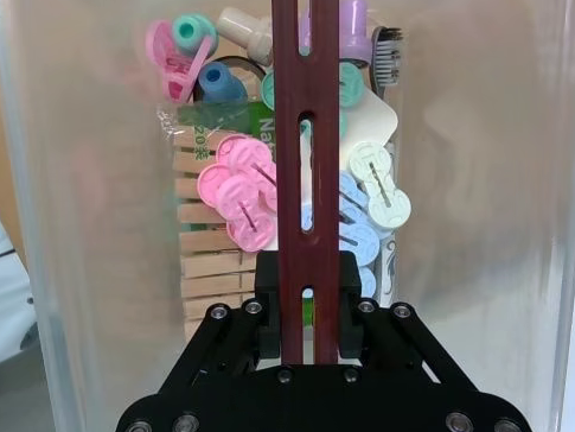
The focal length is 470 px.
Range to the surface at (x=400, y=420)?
11.0 centimeters
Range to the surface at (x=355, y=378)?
12.3 centimeters
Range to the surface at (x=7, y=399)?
94.5 centimeters
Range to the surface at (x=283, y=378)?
12.3 centimeters
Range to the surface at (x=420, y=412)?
11.2 centimeters
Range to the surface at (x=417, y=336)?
14.4 centimeters
